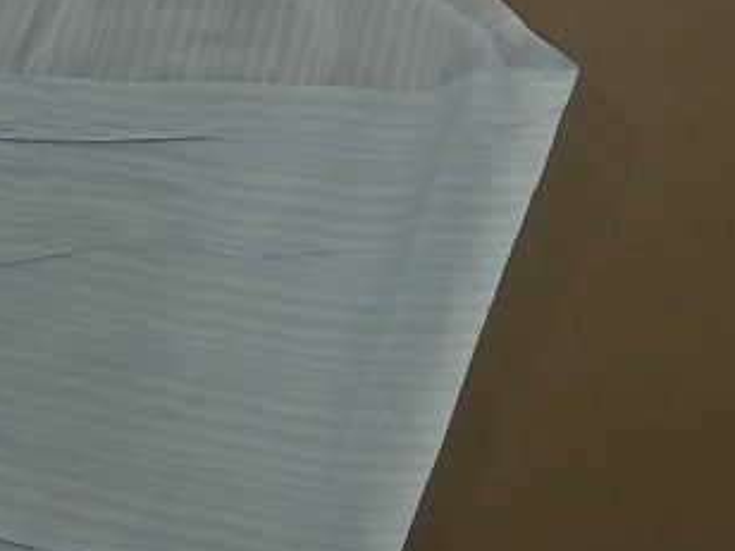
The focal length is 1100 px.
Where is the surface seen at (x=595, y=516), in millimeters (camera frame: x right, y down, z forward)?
(66, 70, 339)

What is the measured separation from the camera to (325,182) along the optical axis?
1.087 ft

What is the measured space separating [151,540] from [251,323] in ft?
0.22

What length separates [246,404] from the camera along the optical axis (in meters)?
0.32

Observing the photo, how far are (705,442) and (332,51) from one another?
0.527 feet

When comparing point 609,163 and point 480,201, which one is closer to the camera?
point 480,201

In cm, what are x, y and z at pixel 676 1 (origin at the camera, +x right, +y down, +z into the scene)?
(9.6, -8.6, 35.1)

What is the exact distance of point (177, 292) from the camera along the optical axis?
32.5cm

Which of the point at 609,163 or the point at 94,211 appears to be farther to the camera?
the point at 609,163

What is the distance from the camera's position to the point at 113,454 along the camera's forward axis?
12.58 inches

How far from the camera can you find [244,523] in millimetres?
320

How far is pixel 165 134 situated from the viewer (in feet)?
1.08

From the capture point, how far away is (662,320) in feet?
1.13

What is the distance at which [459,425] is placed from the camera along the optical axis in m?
0.34

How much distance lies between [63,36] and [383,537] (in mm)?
175

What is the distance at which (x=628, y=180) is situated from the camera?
1.136ft

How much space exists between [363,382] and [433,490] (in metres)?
0.04

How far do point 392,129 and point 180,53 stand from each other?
0.227 feet

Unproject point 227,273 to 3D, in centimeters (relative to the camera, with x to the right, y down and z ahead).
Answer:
(-4.1, -0.1, 32.7)

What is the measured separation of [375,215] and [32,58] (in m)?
0.12

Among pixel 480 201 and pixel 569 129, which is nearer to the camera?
pixel 480 201
